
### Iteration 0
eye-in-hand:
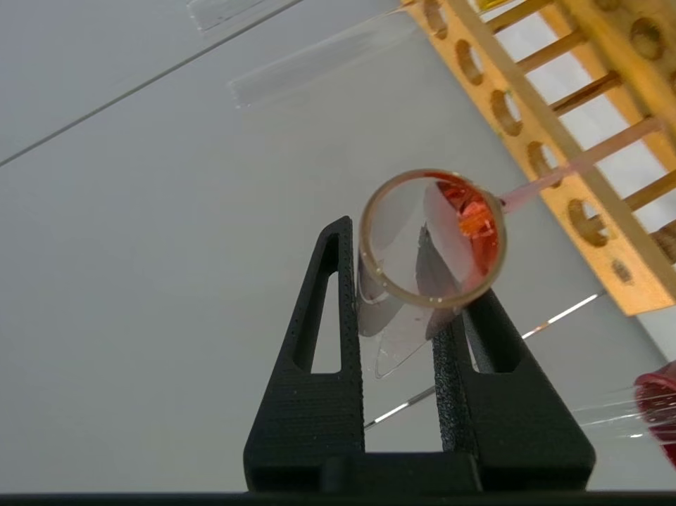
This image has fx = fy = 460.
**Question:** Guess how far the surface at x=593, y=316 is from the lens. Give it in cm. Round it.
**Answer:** 38

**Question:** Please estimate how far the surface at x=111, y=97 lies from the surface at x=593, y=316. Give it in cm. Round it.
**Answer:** 52

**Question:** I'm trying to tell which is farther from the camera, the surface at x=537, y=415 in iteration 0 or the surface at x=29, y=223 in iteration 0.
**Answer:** surface at x=29, y=223 in iteration 0

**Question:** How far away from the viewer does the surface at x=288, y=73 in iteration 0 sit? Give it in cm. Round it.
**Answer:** 47


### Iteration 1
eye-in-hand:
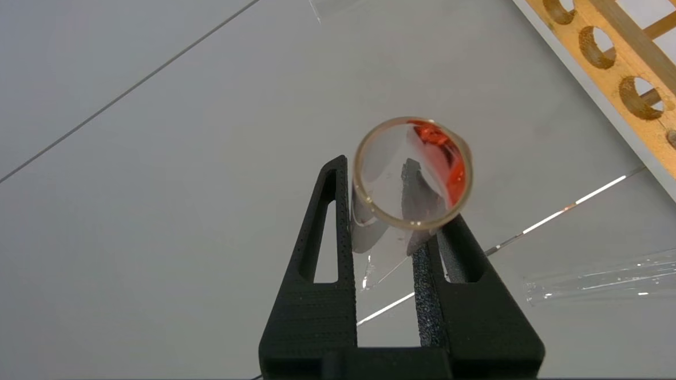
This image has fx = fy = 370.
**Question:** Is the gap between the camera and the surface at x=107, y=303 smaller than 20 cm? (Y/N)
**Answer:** N

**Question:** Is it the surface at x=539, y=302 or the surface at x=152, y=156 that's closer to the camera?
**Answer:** surface at x=539, y=302


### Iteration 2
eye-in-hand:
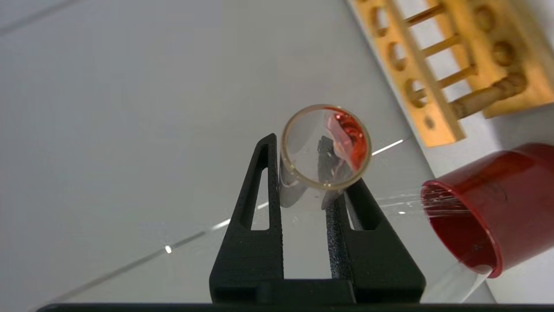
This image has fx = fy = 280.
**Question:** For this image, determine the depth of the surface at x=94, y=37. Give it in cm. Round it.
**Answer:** 43

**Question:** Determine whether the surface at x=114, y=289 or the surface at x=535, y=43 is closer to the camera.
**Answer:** surface at x=535, y=43

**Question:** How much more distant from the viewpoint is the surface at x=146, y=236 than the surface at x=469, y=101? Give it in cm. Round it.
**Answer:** 21

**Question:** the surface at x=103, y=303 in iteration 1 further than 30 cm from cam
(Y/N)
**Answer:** Y


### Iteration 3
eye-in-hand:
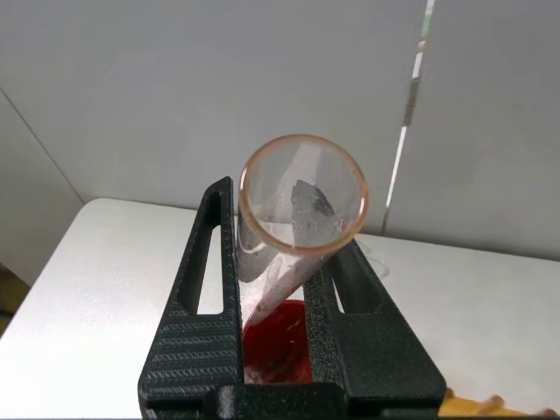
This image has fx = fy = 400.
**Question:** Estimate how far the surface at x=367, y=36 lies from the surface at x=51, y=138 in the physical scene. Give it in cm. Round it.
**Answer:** 37

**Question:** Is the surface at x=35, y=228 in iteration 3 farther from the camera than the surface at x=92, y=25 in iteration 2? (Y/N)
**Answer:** Y


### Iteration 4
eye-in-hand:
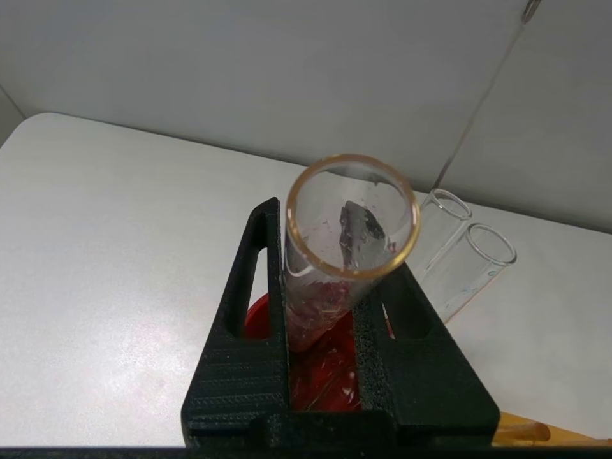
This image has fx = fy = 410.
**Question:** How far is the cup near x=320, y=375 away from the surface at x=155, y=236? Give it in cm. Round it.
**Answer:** 18


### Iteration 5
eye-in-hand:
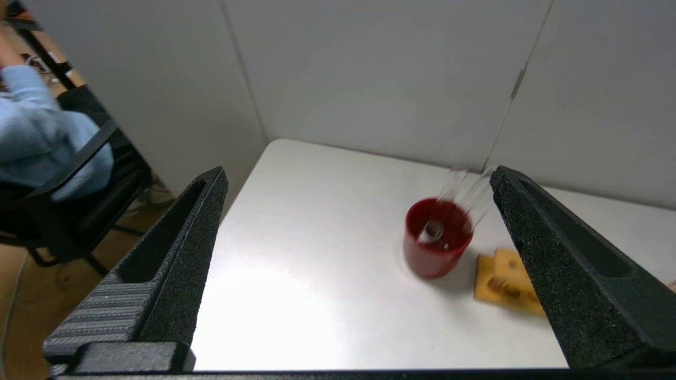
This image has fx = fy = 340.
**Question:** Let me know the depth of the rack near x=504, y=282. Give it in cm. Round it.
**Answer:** 38

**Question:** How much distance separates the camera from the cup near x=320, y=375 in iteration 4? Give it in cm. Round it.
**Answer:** 25

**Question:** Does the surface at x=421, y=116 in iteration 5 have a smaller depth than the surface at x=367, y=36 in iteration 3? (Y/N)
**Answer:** N

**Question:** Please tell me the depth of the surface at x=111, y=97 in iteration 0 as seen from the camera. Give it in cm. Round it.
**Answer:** 49

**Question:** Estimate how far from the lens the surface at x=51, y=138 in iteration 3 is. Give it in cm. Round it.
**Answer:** 45

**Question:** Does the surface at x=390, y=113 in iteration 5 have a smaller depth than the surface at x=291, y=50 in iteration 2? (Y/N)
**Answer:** N

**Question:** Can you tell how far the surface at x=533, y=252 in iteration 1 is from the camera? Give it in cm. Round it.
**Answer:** 36

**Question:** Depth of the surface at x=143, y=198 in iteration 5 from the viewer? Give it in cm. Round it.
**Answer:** 155

